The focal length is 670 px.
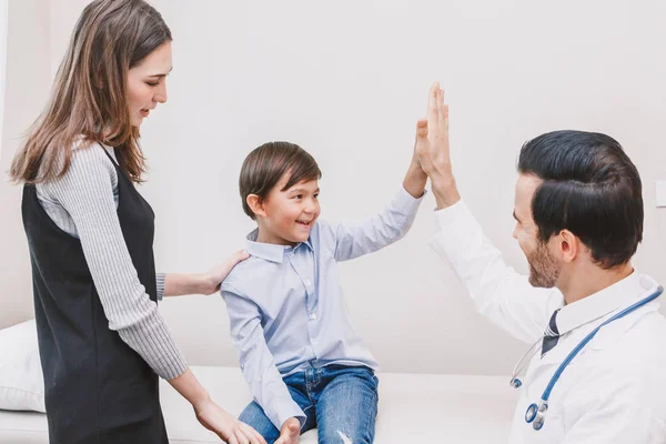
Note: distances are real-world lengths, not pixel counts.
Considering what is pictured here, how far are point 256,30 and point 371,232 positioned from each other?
99 centimetres

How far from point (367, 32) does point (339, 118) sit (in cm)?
31

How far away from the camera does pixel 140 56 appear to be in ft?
4.38

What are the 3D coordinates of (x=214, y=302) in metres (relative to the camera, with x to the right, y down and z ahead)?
(-0.45, 0.31, 2.59)

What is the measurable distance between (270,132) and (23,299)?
111 cm

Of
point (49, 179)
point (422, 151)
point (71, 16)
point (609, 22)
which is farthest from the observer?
point (71, 16)

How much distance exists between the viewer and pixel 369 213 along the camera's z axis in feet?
7.87

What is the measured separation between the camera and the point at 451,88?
7.55 feet

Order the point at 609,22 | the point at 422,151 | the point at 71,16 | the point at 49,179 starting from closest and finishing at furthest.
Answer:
the point at 49,179
the point at 422,151
the point at 609,22
the point at 71,16

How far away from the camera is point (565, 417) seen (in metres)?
1.13

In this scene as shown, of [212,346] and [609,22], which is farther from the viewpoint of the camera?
[212,346]

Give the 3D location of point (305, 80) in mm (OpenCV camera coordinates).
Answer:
(-97, -506, 2408)

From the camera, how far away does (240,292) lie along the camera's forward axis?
180cm

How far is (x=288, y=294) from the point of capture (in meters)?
1.83

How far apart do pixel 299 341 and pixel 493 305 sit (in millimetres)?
528

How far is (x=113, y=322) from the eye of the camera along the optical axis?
1.27 metres

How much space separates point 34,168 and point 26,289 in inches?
57.2

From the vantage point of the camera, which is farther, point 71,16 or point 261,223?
point 71,16

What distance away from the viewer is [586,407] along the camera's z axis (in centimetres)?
108

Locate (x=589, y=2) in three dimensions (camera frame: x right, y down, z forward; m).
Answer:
(0.84, -0.72, 2.20)

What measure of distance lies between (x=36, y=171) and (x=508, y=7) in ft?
5.37

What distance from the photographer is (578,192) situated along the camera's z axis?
45.6 inches

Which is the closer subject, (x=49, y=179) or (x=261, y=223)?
(x=49, y=179)
